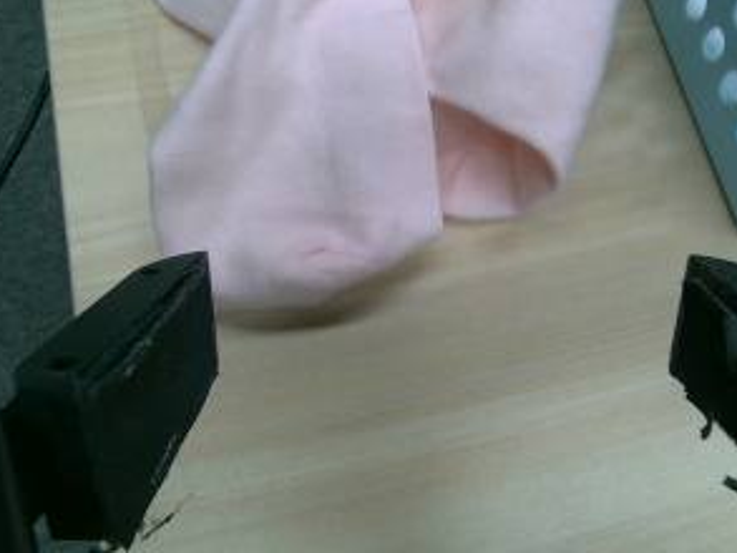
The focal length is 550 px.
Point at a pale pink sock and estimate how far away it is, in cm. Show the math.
Pixel: (293, 152)
Opposite edges: (162, 129), (431, 129)
Apparent size = 431 − 162 = 269 px
True size ≈ 7.1 cm
Depth = focal length × true size / apparent size = 550 × 7.1 / 269 = 14.5 cm
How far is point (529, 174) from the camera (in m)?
0.158
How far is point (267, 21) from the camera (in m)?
0.146
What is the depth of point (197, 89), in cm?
13.9
